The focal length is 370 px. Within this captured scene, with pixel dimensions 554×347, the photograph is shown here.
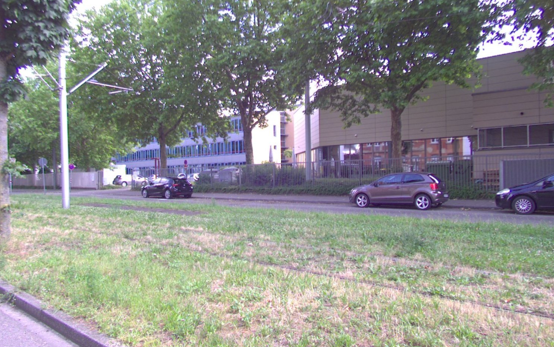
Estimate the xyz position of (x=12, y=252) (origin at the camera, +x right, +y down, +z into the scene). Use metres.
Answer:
(-4.71, 1.36, 6.42)

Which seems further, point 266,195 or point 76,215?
point 266,195

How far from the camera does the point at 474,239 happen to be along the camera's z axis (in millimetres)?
7457

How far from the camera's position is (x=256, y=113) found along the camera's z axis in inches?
1196

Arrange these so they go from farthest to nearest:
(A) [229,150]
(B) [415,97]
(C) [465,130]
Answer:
1. (A) [229,150]
2. (C) [465,130]
3. (B) [415,97]

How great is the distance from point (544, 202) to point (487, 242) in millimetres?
6747

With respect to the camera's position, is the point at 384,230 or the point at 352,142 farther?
the point at 352,142

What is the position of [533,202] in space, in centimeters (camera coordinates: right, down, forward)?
(811, 88, 1210)

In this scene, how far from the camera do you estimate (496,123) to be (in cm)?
1935

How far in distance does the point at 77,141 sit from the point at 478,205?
3928 cm

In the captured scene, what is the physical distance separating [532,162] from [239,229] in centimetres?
1360

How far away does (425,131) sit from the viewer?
1016 inches

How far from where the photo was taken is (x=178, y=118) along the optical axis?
3579 cm

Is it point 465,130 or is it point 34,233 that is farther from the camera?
point 465,130

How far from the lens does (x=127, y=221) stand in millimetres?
11322

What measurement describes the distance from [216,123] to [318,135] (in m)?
8.54

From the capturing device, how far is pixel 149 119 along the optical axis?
36.9 meters

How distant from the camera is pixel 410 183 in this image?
14.5 metres

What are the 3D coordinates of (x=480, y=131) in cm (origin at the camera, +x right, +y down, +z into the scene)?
(1275, -258, 2380)

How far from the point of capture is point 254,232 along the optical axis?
839 centimetres

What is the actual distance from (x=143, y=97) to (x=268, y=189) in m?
14.1

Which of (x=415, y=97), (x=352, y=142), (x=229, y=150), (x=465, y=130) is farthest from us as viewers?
(x=229, y=150)

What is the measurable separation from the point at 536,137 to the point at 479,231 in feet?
57.3
